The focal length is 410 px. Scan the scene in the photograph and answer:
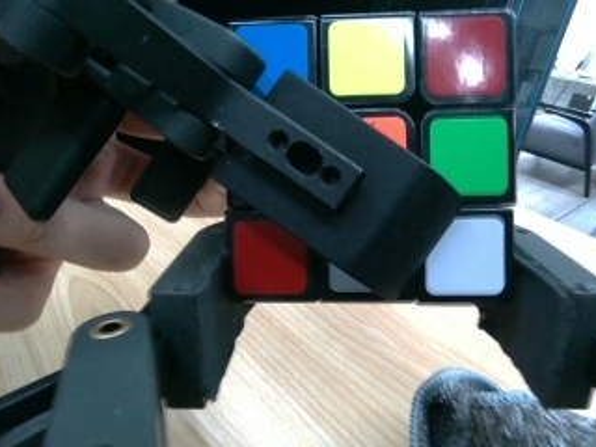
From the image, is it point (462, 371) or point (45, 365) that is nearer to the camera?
point (462, 371)

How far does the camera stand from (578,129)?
2569 mm

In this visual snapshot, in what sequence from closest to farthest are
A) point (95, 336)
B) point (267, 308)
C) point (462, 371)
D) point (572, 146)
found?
point (95, 336) → point (462, 371) → point (267, 308) → point (572, 146)

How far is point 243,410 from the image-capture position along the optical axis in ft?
0.629

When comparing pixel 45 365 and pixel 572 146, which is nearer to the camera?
pixel 45 365

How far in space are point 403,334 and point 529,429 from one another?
127mm

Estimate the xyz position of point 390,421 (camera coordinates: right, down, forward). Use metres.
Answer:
(0.045, 0.097, 0.194)

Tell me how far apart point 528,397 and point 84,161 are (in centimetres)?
14.5

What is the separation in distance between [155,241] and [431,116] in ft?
0.891

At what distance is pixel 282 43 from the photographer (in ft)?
0.280

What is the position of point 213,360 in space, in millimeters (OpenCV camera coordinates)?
(-18, 29, 87)

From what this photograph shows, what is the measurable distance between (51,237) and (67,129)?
3.8 cm

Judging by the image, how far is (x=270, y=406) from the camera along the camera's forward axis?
0.641ft

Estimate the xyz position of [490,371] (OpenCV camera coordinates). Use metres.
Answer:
(0.114, 0.088, 0.230)

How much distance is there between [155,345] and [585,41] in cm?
485.6

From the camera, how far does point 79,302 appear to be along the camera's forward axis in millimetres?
246

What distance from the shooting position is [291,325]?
249mm

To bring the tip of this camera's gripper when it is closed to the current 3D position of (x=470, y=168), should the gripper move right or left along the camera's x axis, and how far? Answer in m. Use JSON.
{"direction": "right", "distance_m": 0.019}

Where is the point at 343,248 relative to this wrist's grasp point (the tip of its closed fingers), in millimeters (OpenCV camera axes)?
(-11, -3, -54)

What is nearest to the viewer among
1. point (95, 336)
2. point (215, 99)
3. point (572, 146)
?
point (215, 99)

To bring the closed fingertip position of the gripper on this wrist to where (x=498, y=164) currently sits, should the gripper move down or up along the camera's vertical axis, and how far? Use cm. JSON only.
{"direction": "up", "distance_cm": 1.9}

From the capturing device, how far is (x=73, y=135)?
0.067 m

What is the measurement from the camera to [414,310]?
0.275 metres

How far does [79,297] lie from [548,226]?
460mm

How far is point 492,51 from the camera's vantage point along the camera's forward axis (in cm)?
7.9

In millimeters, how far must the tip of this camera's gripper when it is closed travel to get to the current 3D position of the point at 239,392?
127

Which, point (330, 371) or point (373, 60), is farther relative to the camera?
point (330, 371)
